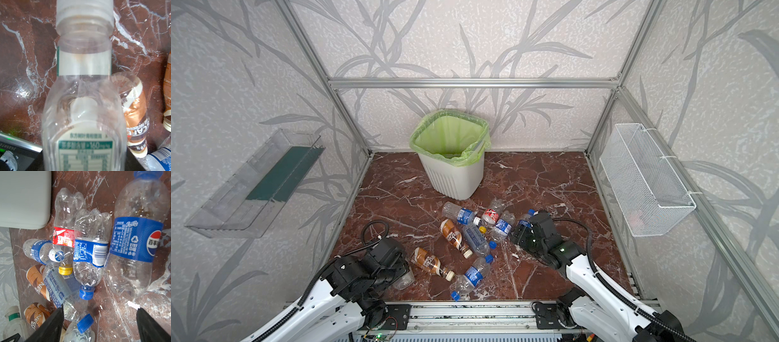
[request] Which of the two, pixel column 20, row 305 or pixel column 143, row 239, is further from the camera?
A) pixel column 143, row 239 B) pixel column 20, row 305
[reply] B
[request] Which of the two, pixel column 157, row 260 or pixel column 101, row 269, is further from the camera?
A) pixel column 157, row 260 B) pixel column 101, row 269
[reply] B
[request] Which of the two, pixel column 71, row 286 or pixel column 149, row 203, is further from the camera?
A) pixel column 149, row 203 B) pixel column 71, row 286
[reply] B
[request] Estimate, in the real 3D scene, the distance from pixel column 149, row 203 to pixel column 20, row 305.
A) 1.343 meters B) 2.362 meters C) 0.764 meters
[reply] C
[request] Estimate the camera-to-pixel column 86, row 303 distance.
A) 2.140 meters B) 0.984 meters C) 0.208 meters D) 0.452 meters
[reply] C
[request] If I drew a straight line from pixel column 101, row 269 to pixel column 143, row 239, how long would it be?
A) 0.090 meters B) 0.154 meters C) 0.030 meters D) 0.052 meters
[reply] A
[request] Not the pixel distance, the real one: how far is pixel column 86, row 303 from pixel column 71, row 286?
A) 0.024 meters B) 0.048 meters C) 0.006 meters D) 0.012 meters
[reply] B
